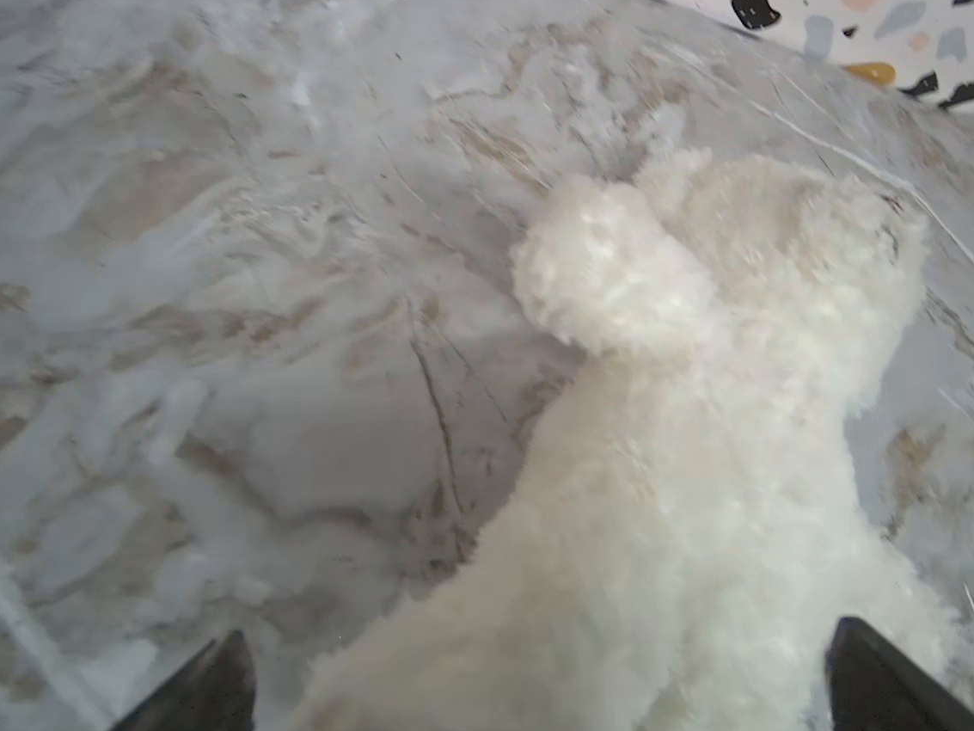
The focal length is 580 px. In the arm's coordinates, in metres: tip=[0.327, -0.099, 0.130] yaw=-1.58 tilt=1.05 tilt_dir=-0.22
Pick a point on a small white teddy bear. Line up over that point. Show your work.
Small white teddy bear: pixel (597, 680)
Where the gripper would land: (477, 681)
Gap right in the image ≈ 0.027 m
Gap up in the image ≈ 0.000 m
Image right, in the arm's axes = (cos(yaw), sin(yaw)) = (cos(-1.58), sin(-1.58)) = (-0.009, -1.000)
Image up, in the arm's axes = (-sin(yaw), cos(yaw)) = (1.000, -0.009)
Move = gap right × image right + gap up × image up = 0.027 × (-0.009, -1.000) + 0.000 × (1.000, -0.009) = (0.000, -0.027) m
New position = tip + move = (0.327, -0.099) + (0.000, -0.027) = (0.327, -0.126) m
Length of the move = √(0.000² + (-0.027)²) = 0.027 m
Lined up to begin with (within 0.02 m)? 0.027 ≥ 0.02, so no
